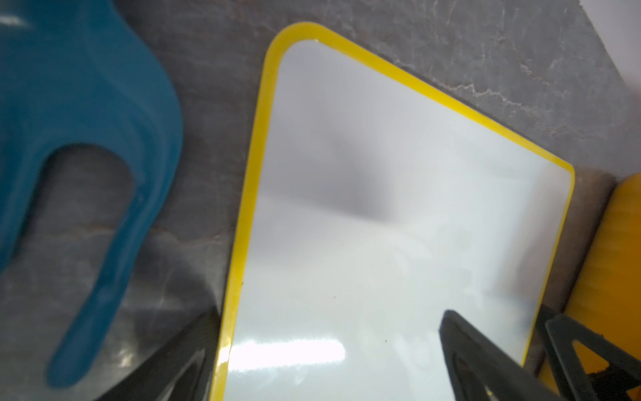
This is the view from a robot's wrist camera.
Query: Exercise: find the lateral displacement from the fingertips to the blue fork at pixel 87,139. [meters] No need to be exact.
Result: left by 0.07 m
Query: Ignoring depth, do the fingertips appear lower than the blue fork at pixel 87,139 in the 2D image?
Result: yes
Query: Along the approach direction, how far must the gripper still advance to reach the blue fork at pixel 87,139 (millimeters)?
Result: about 6 mm
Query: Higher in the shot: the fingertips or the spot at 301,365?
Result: the fingertips
